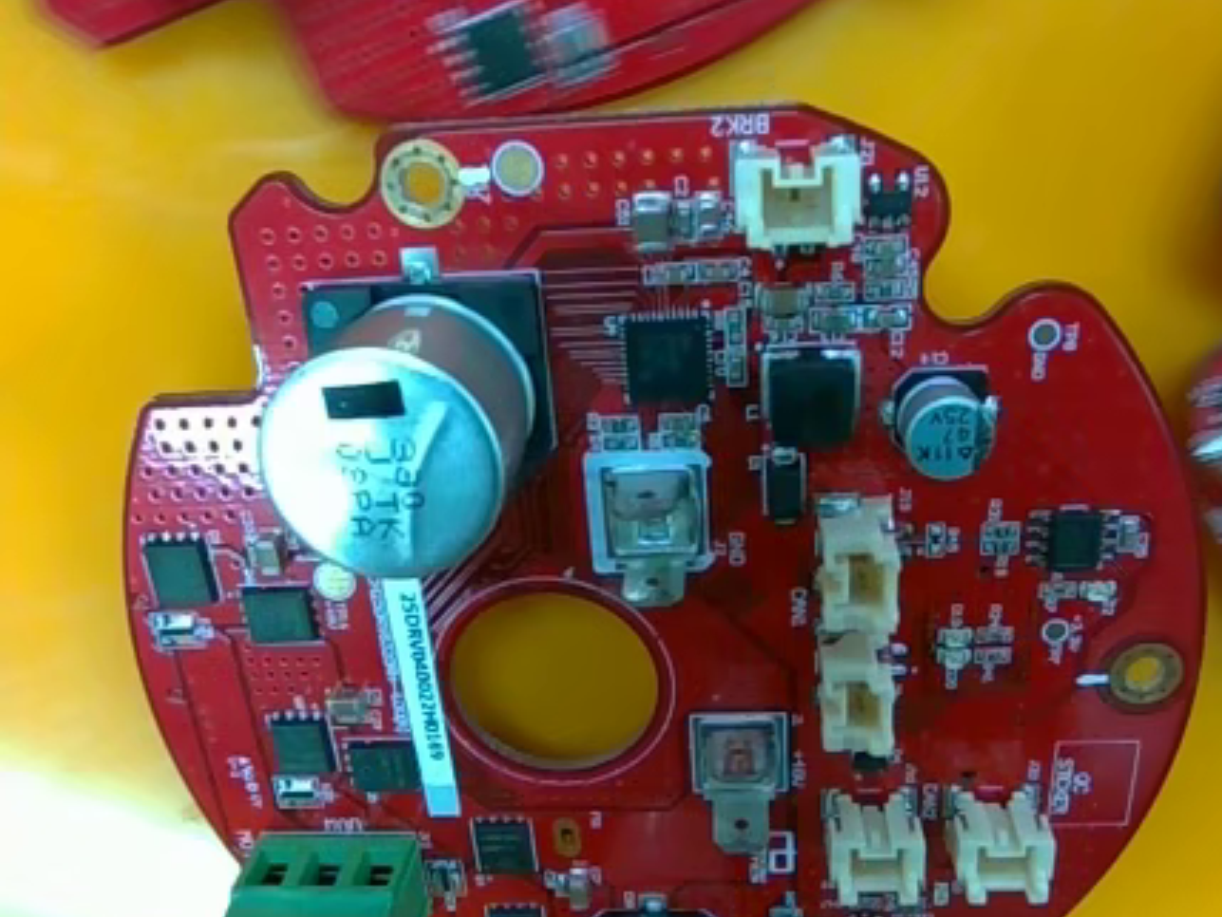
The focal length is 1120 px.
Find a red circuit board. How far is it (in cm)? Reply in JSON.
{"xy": [998, 667], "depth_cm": 10.1}
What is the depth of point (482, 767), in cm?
10.4
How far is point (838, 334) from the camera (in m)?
0.090
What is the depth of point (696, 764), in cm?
10.4
